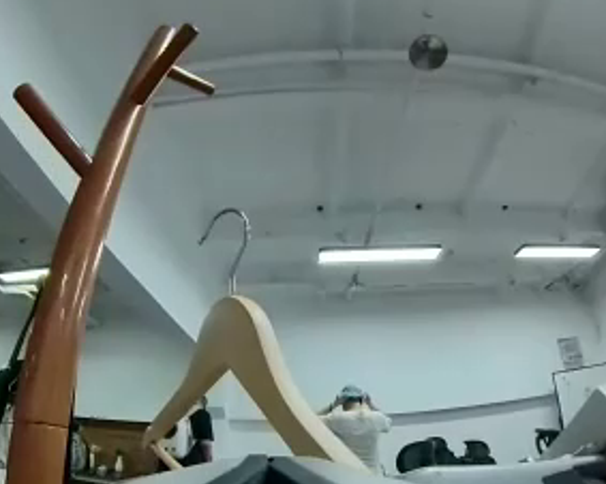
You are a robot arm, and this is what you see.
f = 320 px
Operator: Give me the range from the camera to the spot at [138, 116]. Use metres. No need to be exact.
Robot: About 0.28m
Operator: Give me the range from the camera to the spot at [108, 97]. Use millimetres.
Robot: About 1583mm
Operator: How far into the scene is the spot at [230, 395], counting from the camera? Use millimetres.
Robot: About 3478mm
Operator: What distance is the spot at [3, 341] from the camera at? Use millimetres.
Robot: About 3430mm
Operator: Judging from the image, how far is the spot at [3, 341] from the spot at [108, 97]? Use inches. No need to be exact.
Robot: About 175in
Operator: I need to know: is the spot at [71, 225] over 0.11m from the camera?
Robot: Yep
